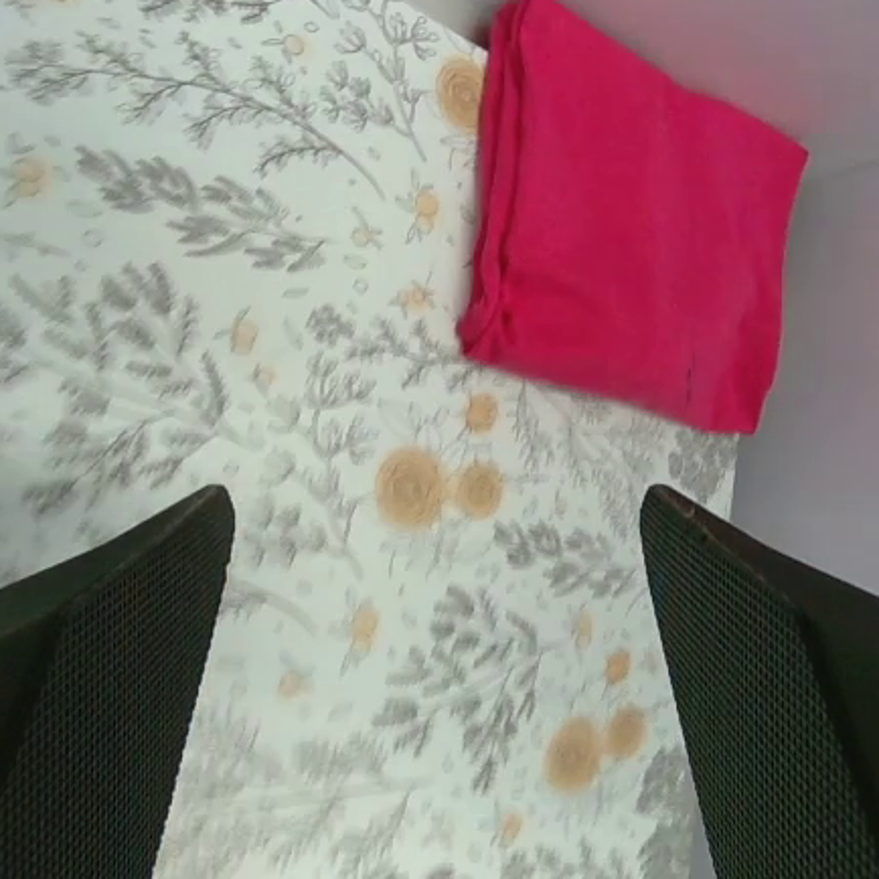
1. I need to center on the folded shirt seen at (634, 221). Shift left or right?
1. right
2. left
1
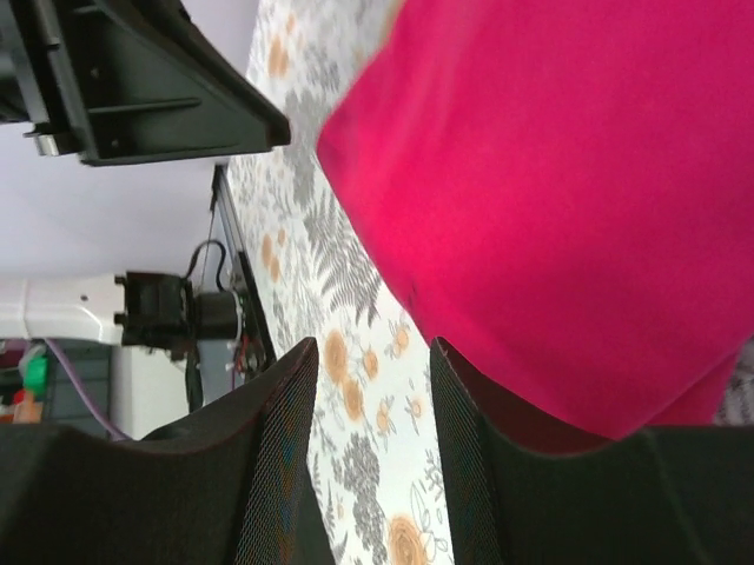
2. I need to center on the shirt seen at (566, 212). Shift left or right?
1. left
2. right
2
